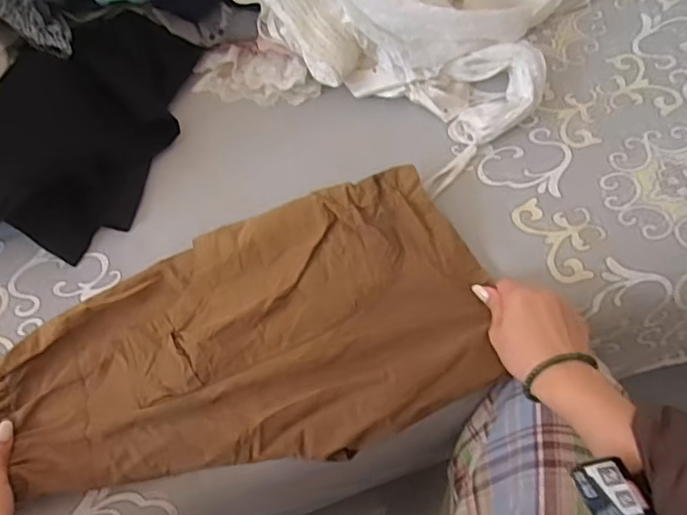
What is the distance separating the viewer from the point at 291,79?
716 mm

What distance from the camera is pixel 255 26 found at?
0.75m

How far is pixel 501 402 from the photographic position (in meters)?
0.59

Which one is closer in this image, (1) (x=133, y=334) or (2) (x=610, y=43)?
(1) (x=133, y=334)

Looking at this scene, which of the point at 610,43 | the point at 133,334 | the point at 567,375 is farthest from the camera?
the point at 610,43

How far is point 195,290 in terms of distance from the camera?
57.2cm

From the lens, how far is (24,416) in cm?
50.8

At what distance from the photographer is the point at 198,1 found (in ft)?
2.39

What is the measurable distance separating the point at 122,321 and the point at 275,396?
6.77 inches

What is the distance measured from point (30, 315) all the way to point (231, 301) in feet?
0.73

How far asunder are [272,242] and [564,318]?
0.925 ft

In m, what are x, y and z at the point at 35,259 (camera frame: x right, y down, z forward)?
(-0.348, 0.003, 0.615)

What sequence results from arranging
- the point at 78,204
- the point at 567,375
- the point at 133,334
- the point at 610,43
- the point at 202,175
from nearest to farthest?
the point at 567,375 → the point at 133,334 → the point at 78,204 → the point at 202,175 → the point at 610,43

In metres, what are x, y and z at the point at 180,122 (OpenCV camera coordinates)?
(-0.206, -0.170, 0.702)

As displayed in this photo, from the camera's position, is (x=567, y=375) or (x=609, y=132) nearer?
(x=567, y=375)

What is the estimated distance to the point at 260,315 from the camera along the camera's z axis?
1.823 feet

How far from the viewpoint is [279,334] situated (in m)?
0.55

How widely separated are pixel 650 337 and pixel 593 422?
0.774ft

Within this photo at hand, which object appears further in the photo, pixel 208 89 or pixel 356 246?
pixel 208 89

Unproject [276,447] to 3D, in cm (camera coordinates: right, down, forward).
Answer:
(-6.1, 16.8, 50.7)

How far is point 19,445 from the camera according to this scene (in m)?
0.49

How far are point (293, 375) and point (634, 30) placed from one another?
2.066 feet

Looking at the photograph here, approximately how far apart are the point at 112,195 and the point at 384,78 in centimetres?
35.3
